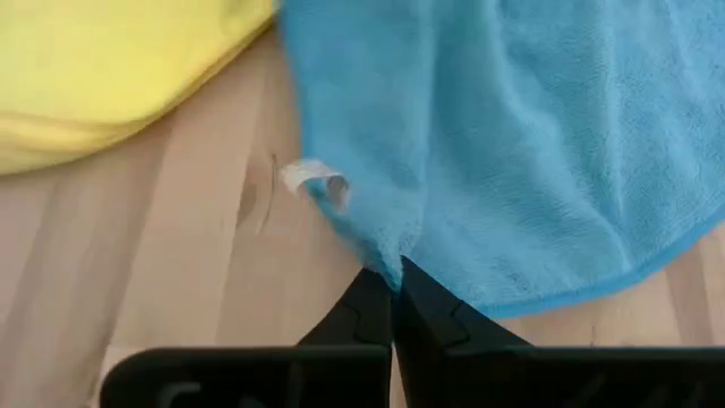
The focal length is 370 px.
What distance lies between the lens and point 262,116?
0.196m

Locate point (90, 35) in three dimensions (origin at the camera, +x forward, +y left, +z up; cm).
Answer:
(19.5, 14.5, 9.1)

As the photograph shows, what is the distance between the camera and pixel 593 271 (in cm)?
17.2

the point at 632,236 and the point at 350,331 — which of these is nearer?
the point at 350,331

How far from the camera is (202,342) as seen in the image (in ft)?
0.546

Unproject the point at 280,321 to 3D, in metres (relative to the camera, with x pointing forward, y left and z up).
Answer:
(0.171, 0.037, -0.053)

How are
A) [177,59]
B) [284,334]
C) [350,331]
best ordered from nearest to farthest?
1. [350,331]
2. [284,334]
3. [177,59]

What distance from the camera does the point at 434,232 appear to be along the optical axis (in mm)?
170

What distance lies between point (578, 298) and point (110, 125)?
0.798ft

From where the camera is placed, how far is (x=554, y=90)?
19.7 cm

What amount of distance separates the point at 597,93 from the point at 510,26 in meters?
0.059

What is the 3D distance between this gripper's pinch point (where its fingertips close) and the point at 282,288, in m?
0.084

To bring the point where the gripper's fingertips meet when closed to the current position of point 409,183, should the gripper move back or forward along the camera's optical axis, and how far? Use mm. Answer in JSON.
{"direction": "forward", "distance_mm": 62}

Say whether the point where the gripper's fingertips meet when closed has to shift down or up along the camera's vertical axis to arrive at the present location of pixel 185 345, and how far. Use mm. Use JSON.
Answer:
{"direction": "down", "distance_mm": 44}

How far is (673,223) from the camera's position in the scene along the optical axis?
179 mm

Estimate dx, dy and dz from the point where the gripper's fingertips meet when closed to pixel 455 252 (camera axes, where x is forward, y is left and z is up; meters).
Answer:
(0.060, -0.033, -0.003)

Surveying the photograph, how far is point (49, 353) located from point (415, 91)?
0.677 feet

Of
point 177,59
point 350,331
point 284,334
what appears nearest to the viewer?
point 350,331

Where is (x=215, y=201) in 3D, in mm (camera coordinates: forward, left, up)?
(183, 72, 2)

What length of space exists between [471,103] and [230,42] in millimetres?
133

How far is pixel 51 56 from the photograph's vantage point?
0.191 metres

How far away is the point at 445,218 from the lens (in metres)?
0.174

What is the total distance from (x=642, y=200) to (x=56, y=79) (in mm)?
304

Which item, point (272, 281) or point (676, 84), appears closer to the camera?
point (272, 281)

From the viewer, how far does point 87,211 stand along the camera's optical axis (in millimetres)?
178

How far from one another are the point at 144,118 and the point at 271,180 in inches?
2.80
